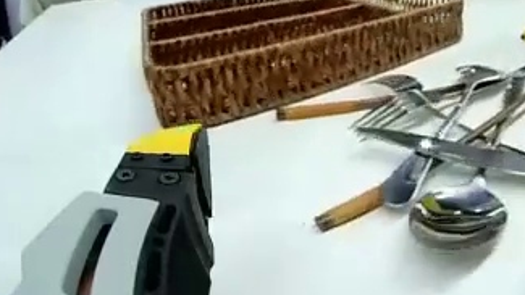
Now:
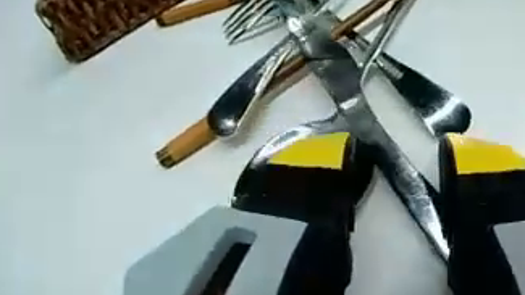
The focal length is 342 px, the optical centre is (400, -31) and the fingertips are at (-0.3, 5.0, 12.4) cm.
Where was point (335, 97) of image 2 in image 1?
[482, 169]
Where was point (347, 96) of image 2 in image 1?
[495, 167]
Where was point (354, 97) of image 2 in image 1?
[496, 172]
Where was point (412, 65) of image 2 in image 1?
out of view
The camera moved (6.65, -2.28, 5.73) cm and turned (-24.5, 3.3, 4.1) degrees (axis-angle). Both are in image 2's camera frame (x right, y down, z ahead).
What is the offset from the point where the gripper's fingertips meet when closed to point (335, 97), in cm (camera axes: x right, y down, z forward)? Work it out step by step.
Same point in image 1: (482, 169)
Lens distortion: too large to triangulate
Estimated depth ≈ 13.4 cm
Right of the camera ≈ -2.8 cm
Down from the camera ≈ 5.4 cm
From the fingertips = (right, down, depth) - fingertips = (-2.8, 5.4, 13.4) - (-0.3, 5.0, 12.4) = (-2.5, 0.4, 1.0) cm
Between the fingers? maybe
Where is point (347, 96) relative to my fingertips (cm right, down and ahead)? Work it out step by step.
Same point in image 1: (495, 167)
Lens distortion: too large to triangulate
Estimated depth ≈ 13.4 cm
Right of the camera ≈ -2.2 cm
Down from the camera ≈ 5.3 cm
From the fingertips = (right, down, depth) - fingertips = (-2.2, 5.3, 13.4) - (-0.3, 5.0, 12.4) = (-1.9, 0.3, 1.0) cm
Between the fingers? maybe
